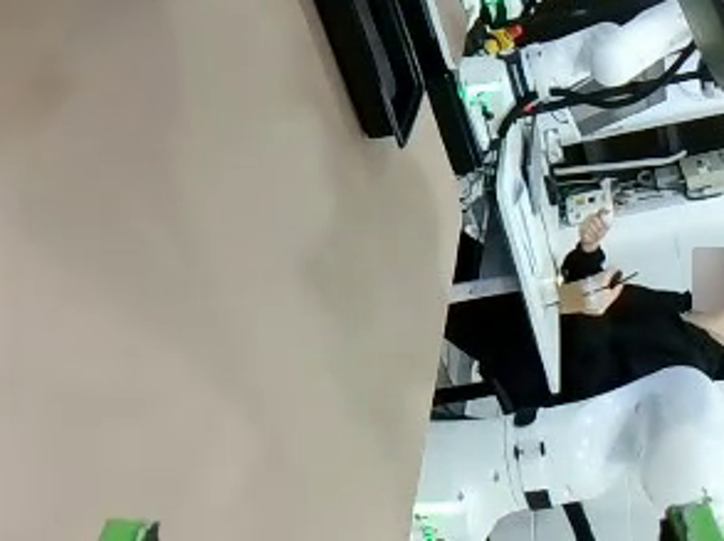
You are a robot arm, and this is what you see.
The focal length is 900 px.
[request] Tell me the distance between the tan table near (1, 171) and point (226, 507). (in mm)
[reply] 184 millimeters
